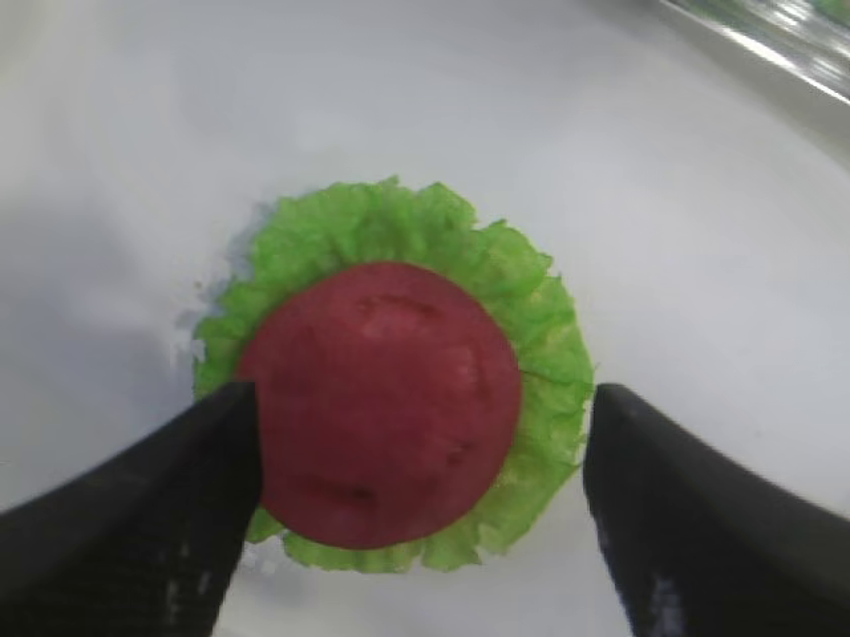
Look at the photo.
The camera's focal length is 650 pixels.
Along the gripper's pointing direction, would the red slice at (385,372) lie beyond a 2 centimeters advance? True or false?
true
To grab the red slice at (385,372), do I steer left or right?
left
